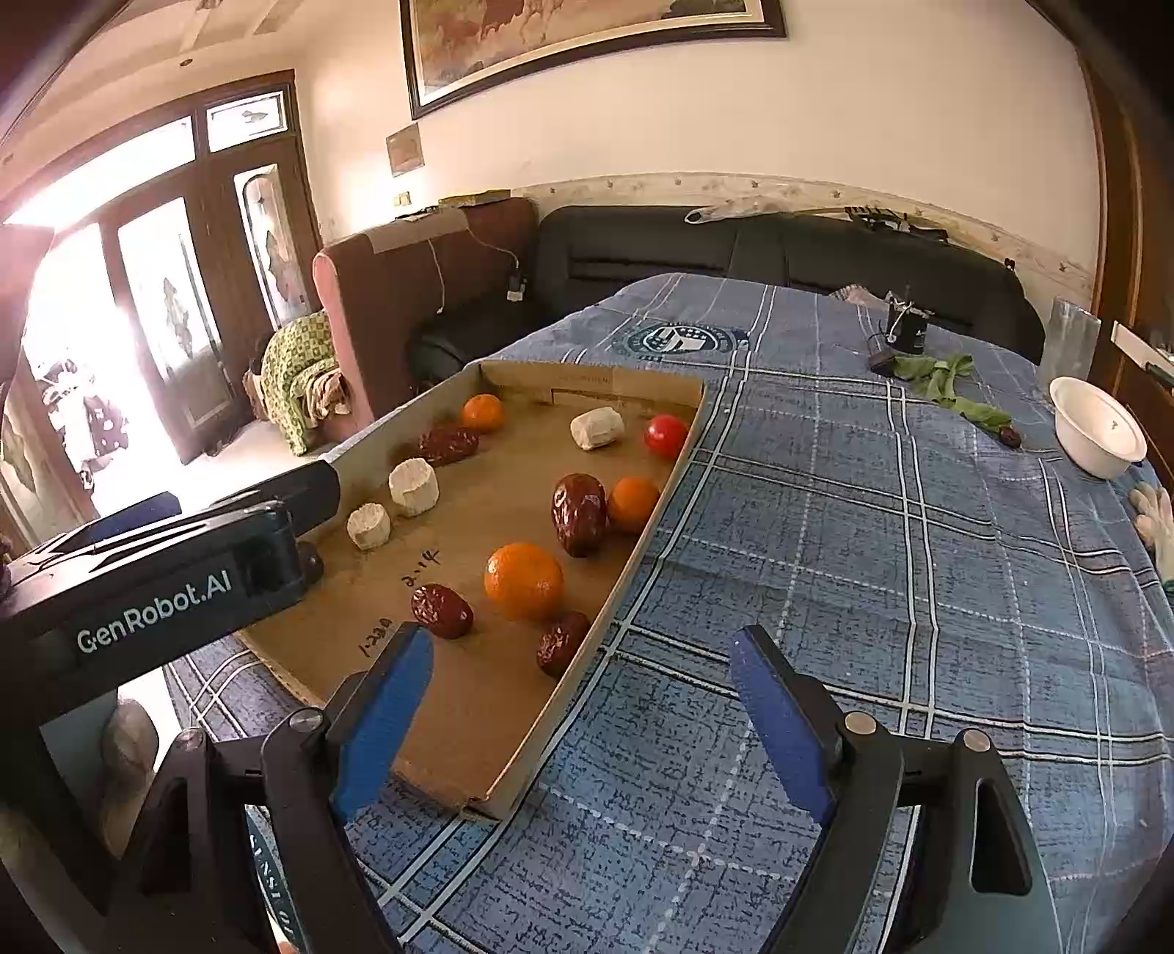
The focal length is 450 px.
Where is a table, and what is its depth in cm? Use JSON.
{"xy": [844, 529], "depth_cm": 23.6}
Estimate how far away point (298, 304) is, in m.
2.63
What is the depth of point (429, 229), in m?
1.32
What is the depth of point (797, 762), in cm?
6.8
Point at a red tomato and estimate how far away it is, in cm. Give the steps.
Position in the image: (666, 435)
Opposite edges: (656, 456), (674, 415)
Apparent size = √((674 − 656)² + (456 − 415)²) = 45 px
True size ≈ 3.0 cm
Depth = focal length × true size ÷ apparent size = 450 × 3.0 ÷ 45 = 30.0 cm
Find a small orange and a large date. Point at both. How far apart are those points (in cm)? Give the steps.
Small orange: at (633, 503), depth ≈ 22.8 cm
Large date: at (580, 514), depth ≈ 22.4 cm
Offset across the image ≈ 2.7 cm
Depth offset = 22.8 − 22.4 = 0.4 cm
Distance = √(offset across the image² + depth offset²) = √(2.7² + 0.4²) = 2.7 cm
